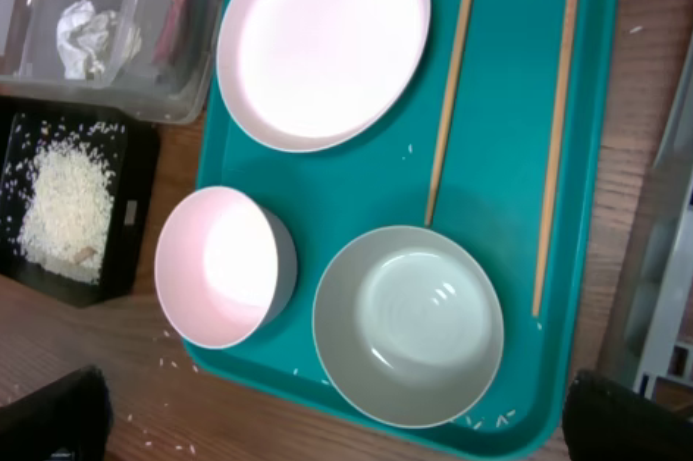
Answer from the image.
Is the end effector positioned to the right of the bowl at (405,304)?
no
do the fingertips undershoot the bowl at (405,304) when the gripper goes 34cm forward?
no
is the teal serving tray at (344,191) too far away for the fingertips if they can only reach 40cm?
no
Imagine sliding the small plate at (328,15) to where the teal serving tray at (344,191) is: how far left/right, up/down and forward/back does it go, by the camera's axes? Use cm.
right: 1.3cm; down: 14.1cm; back: 1.4cm
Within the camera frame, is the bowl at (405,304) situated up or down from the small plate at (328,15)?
down
